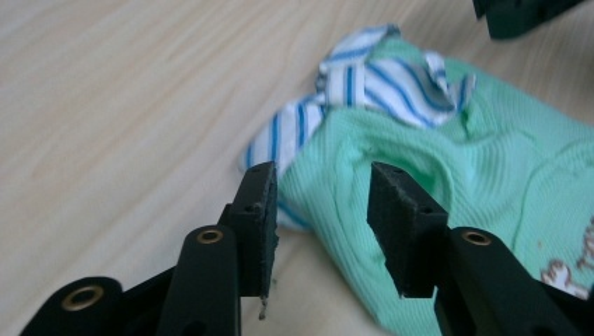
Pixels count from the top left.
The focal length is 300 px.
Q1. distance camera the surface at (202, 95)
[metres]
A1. 0.183 m

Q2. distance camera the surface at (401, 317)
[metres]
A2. 0.141 m

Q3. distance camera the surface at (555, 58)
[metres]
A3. 0.218 m

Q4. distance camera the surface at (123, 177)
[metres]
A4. 0.159 m

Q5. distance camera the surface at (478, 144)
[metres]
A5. 0.172 m

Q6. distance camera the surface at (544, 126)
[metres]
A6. 0.190 m

